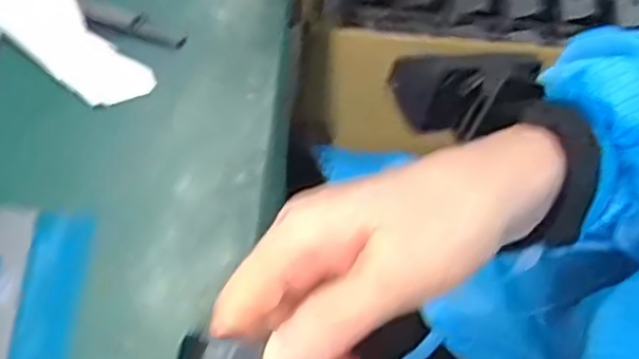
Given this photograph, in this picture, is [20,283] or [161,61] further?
[161,61]

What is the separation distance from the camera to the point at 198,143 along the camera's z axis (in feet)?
1.11

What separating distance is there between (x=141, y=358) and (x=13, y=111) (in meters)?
0.13

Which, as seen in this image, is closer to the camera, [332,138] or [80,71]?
[80,71]

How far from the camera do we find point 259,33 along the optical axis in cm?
36.1

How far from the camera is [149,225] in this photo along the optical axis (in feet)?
1.05

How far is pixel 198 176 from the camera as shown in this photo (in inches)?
12.99

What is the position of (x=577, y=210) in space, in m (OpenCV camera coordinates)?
(0.101, 0.012, 0.288)

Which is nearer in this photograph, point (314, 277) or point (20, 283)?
point (314, 277)

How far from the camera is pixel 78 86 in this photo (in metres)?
0.34

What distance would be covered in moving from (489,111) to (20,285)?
0.21 metres

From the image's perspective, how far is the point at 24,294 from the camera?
30.5 cm

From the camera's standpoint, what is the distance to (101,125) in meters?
0.33

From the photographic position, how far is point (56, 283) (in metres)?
0.31

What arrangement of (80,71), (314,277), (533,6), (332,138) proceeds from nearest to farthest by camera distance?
(314,277), (80,71), (332,138), (533,6)

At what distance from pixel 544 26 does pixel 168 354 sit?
593 millimetres

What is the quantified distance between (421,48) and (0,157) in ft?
1.20

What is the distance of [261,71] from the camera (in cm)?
35.4

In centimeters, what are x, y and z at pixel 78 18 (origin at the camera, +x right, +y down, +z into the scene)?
(-12.1, -8.1, 34.3)

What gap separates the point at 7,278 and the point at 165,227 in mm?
71

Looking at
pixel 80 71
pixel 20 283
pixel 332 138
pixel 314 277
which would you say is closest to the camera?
pixel 314 277

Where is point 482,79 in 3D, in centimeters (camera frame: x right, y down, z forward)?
(6.9, -4.3, 30.2)
